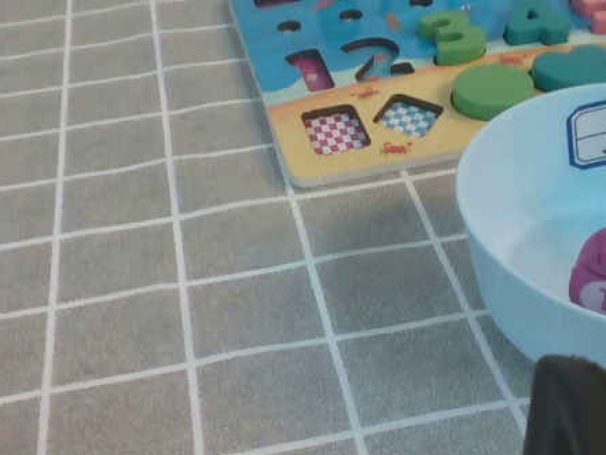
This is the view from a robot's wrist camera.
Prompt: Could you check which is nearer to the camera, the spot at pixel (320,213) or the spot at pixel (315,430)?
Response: The spot at pixel (315,430)

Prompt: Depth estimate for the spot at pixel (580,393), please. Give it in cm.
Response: Approx. 9.9 cm

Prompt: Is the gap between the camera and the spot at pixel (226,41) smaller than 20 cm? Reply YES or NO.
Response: NO

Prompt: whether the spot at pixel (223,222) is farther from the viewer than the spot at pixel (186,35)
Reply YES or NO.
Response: NO

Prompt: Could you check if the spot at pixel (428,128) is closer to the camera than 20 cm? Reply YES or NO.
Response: NO

